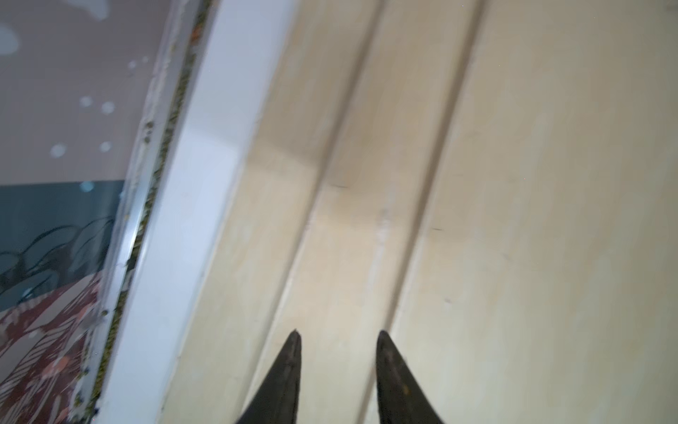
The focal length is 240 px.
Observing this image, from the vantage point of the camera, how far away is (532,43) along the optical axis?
139 mm

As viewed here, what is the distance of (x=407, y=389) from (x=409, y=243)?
0.104 metres

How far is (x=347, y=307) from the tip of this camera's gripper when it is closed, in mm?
77

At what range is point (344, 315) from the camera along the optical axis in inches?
6.74

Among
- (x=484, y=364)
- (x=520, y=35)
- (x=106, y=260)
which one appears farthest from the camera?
(x=106, y=260)

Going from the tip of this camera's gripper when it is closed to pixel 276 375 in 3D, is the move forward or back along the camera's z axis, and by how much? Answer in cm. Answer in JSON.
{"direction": "back", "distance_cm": 2.3}

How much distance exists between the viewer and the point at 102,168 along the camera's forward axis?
193mm

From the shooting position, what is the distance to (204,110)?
16.3 cm

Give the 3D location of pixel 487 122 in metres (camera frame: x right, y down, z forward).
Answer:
(0.092, -0.049, 0.147)

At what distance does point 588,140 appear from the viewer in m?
0.146

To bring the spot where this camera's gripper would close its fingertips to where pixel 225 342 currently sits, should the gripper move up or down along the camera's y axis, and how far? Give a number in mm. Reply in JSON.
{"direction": "down", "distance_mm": 44}

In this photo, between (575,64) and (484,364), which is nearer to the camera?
(575,64)

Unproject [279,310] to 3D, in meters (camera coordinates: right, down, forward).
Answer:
(-0.042, 0.070, 0.172)

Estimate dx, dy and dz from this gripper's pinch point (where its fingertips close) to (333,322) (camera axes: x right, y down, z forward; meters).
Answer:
(-0.003, 0.027, 0.077)

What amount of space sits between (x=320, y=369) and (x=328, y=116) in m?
0.169

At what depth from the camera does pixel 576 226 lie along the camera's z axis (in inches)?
6.09

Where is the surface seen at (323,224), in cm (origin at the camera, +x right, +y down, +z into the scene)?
(-1.0, 1.1, 16.5)

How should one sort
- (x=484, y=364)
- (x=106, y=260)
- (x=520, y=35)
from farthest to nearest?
(x=106, y=260) → (x=484, y=364) → (x=520, y=35)

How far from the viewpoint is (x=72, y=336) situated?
22.3 centimetres

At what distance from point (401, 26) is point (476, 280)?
0.529 ft

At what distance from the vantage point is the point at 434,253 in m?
0.162

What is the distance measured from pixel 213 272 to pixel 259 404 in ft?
0.441

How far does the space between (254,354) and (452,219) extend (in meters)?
0.168

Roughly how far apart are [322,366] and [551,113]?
219mm

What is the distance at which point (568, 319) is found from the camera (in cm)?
16.7

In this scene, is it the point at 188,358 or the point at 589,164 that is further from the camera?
the point at 188,358

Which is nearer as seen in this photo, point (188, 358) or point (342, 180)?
point (342, 180)
